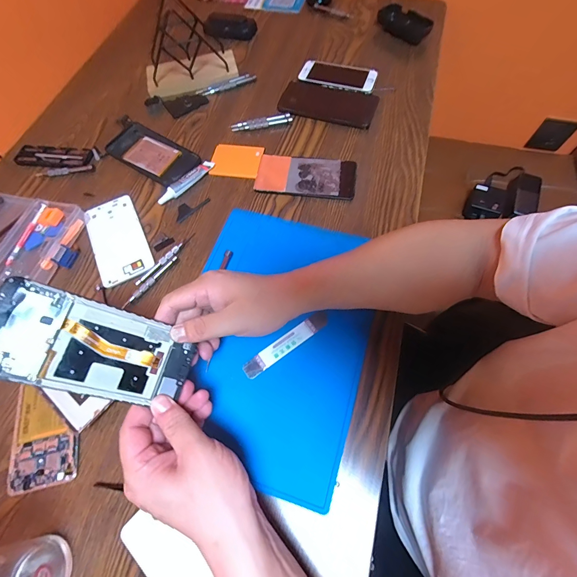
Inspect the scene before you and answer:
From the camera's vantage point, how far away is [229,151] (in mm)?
512

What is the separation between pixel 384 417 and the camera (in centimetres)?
34.8

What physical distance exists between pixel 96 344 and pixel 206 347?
96 mm

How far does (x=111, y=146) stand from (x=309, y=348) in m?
0.478

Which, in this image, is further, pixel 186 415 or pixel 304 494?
pixel 304 494

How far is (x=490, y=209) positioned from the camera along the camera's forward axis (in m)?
0.739

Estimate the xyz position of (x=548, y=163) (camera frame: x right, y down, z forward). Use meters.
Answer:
(0.702, -0.337, 0.841)

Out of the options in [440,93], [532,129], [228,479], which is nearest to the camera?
[228,479]

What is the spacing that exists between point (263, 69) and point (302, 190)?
309mm

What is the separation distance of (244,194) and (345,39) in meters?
0.444

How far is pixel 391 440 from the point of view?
511mm

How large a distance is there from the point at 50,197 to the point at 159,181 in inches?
6.84

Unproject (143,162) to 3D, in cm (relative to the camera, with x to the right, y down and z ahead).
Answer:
(-23.5, -20.4, 50.5)

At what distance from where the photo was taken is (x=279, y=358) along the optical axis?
0.366 meters

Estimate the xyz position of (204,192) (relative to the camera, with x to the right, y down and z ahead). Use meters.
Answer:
(-0.130, -0.149, 0.484)

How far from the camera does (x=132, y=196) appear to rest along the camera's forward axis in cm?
48.3

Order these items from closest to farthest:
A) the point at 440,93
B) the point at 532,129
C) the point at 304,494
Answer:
1. the point at 304,494
2. the point at 532,129
3. the point at 440,93

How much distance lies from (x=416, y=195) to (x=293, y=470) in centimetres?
39.2

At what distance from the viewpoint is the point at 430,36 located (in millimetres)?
597

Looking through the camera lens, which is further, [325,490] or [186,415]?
[325,490]

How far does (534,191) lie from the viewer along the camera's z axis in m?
0.753

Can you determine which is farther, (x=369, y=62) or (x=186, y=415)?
(x=369, y=62)

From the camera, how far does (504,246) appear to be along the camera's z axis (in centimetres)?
31.9
